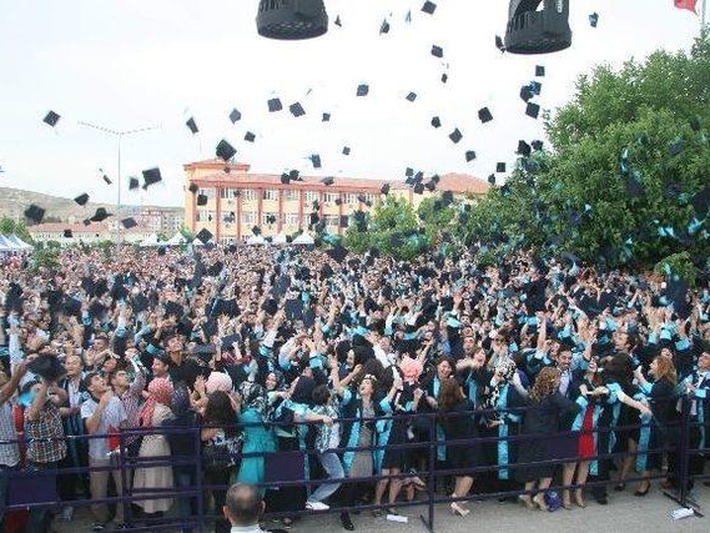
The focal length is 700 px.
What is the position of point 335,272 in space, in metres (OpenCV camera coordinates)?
(-0.61, 0.19, 21.50)

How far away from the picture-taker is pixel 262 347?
22.3 ft

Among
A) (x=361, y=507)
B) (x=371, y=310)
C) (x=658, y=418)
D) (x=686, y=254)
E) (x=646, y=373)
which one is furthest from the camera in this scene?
(x=686, y=254)

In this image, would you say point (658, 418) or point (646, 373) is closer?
point (658, 418)

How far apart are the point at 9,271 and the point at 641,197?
20876mm

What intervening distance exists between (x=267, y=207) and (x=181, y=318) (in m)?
68.2

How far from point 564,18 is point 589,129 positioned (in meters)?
18.7

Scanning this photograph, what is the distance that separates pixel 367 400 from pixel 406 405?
1.13 feet

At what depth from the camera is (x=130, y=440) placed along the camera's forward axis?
16.5 feet

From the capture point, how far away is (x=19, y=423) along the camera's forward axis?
5.03 meters

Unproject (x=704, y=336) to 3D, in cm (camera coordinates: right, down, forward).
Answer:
(420, 84, 842)

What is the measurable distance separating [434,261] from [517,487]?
1832cm

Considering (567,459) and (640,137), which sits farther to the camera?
(640,137)

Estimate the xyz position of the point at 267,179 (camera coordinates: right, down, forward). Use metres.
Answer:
(-9.57, -9.56, 76.76)

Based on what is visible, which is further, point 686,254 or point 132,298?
point 686,254

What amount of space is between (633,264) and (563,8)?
13324 mm

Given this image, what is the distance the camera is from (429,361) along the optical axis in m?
7.60

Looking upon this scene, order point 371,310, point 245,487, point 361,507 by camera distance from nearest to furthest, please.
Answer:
point 245,487, point 361,507, point 371,310

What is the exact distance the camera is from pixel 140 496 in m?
4.57

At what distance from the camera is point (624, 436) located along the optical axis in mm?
6185

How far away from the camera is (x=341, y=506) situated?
557 cm

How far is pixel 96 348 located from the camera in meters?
6.98

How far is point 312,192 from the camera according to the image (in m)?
78.8
